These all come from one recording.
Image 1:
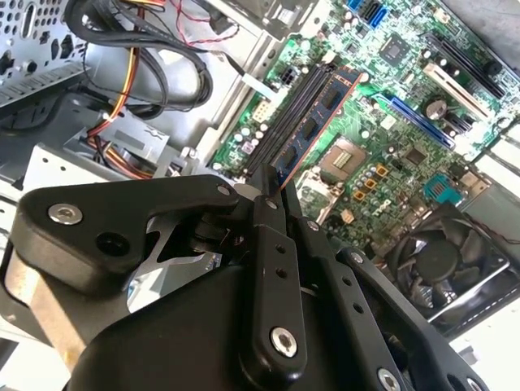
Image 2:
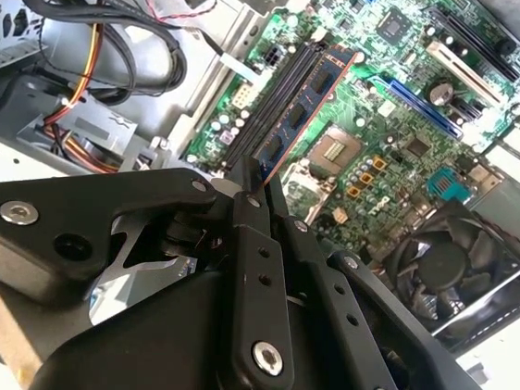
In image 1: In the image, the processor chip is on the right.
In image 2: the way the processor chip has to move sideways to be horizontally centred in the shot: left.
